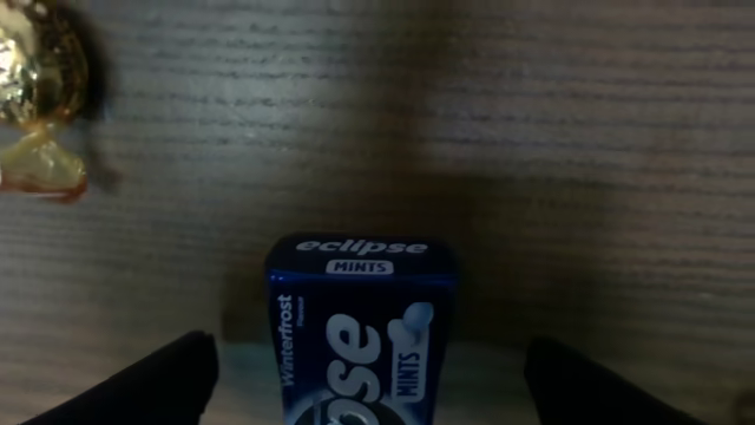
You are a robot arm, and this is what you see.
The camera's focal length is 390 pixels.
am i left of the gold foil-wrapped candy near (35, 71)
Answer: no
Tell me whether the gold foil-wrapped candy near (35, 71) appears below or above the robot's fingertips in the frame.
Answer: In the frame, the gold foil-wrapped candy near (35, 71) is above the robot's fingertips.
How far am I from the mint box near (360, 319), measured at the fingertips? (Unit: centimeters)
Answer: Distance is 2.8 centimeters.
